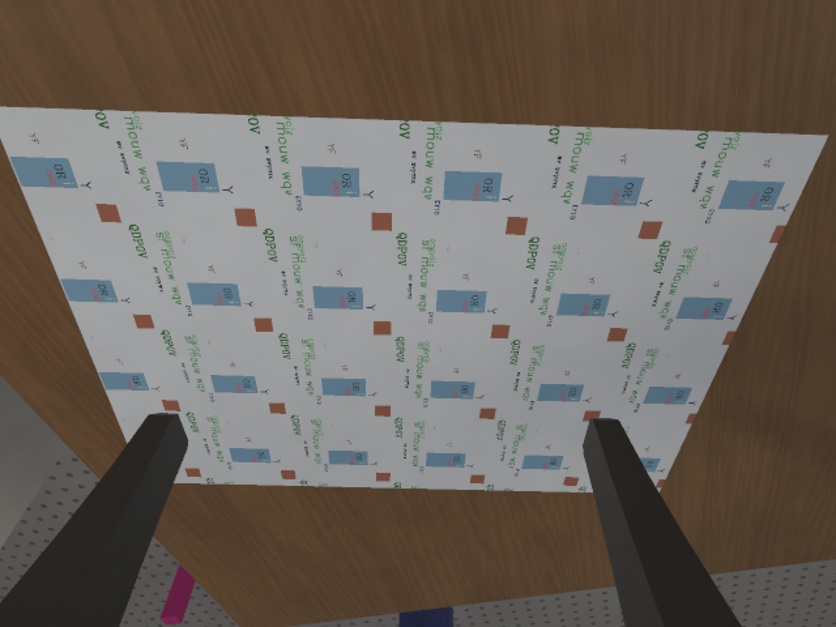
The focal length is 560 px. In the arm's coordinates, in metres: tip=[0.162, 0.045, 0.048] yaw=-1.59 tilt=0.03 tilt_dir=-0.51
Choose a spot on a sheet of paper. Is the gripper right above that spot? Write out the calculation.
Sheet of paper: at (404, 285)
Going straight down, the gripper lands at: (397, 231)
Gap right in the image ~ 0.002 m
Gap up in the image ~ -0.025 m
Image right, in the arm's axes = (cos(yaw), sin(yaw)) = (cos(-1.59), sin(-1.59)) = (-0.019, -1.000)
Image up, in the arm's axes = (-sin(yaw), cos(yaw)) = (1.000, -0.019)
Move = gap right * image right + gap up * image up = 0.002 * (-0.019, -1.000) + (-0.025) * (1.000, -0.019) = (-0.025, -0.002) m
Target = tip + move = (0.162, 0.045) + (-0.025, -0.002) = (0.137, 0.043) m
Distance to move = sqrt((-0.025)**2 + (-0.002)**2) = 0.025 m
Lined up (within 0.02 m)? 0.025 >= 0.02, so no
